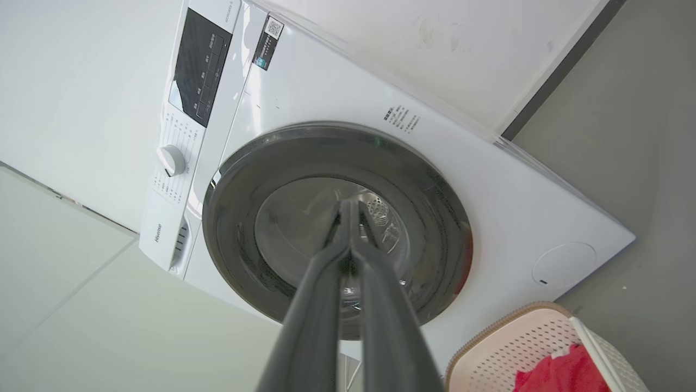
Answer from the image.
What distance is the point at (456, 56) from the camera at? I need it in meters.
0.860 m
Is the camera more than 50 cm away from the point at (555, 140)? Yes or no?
yes
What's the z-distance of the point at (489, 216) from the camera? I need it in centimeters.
45.3 cm
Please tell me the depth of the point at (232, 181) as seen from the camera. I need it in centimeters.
43.7 cm
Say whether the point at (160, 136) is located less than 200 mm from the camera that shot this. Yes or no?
no
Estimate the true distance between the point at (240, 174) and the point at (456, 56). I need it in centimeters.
79.6 cm
